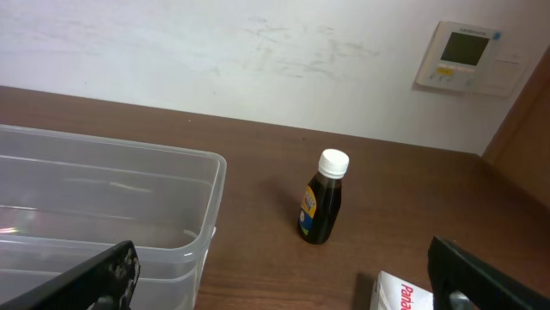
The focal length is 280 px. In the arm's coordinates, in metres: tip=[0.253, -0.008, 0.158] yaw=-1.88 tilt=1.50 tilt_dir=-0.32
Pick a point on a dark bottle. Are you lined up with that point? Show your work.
Dark bottle: at (324, 196)
Where the gripper would land if it went straight down: below the picture
Gap right in the picture: about 0.072 m
Gap up in the picture: about 0.181 m
Picture right, in the arm's axes = (cos(yaw), sin(yaw)) = (cos(-1.88), sin(-1.88)) = (-0.304, -0.953)
Picture up, in the arm's axes = (-sin(yaw), cos(yaw)) = (0.953, -0.304)
Move = gap right * picture right + gap up * picture up = 0.072 * (-0.304, -0.953) + 0.181 * (0.953, -0.304) = (0.151, -0.124) m
Goal = tip + move = (0.253, -0.008) + (0.151, -0.124) = (0.404, -0.132) m
Distance to move = sqrt(0.151^2 + (-0.124)^2) = 0.195 m
Lined up (within 0.02 m)? 0.195 >= 0.02, so no
